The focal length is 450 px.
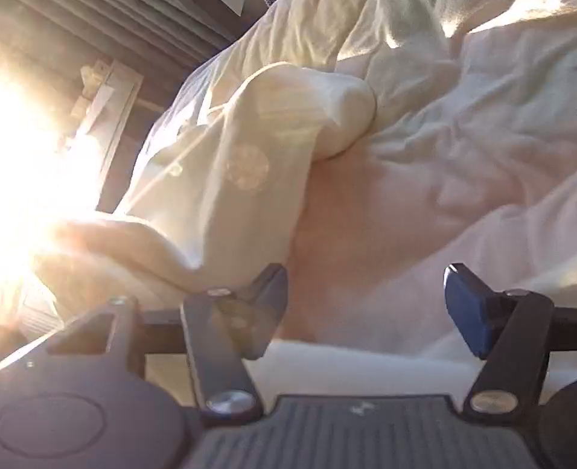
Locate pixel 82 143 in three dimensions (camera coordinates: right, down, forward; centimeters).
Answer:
(-82.7, -32.4, 162.2)

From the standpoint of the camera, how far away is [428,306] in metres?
0.22

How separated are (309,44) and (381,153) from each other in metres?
0.20

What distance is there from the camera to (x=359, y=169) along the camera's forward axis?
31.3 cm

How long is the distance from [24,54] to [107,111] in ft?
2.23

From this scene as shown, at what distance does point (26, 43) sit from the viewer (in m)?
1.68

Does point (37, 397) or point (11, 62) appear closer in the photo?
point (37, 397)

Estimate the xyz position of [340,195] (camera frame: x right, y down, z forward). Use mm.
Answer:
(37, -28, 319)

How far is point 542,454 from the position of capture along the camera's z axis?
46 mm

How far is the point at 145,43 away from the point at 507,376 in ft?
6.32

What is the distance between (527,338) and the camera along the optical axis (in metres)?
0.07

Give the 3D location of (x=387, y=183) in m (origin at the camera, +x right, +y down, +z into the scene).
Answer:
(0.065, -0.033, 0.288)

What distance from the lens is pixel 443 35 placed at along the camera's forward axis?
28.7cm

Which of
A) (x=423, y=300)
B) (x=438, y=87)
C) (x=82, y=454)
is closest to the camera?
(x=82, y=454)

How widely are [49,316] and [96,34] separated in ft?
3.83

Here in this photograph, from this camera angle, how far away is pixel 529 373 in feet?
0.20

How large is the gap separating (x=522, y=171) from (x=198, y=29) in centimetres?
167.3

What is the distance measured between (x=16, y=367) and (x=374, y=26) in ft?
1.21

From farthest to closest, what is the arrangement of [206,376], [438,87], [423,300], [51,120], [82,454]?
[51,120]
[438,87]
[423,300]
[206,376]
[82,454]

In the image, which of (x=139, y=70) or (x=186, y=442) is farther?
(x=139, y=70)

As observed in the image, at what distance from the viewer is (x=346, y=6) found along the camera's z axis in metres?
0.39

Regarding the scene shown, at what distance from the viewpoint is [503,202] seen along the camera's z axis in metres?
0.21

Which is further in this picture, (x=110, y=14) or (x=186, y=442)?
(x=110, y=14)
